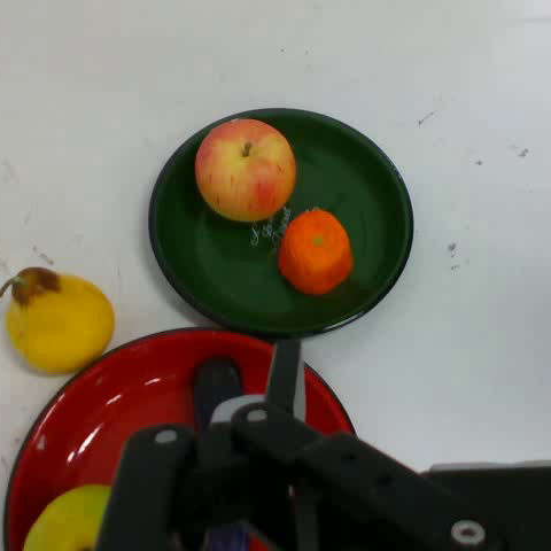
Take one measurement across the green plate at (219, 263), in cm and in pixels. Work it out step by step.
Physical span ≈ 21.9 cm
Edges: (149, 223), (412, 223)
Span in pixels = 412 − 149 = 263 px
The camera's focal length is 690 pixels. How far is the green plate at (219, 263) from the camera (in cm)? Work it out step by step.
Depth = focal length × physical span ÷ span in pixels = 690 × 21.9 ÷ 263 = 57.5 cm
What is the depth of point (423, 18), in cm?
74.4
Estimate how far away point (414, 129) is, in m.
0.680
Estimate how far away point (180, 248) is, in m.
0.581
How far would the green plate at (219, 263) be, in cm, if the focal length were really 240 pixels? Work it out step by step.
Depth = focal length × physical span ÷ span in pixels = 240 × 21.9 ÷ 263 = 20.0 cm
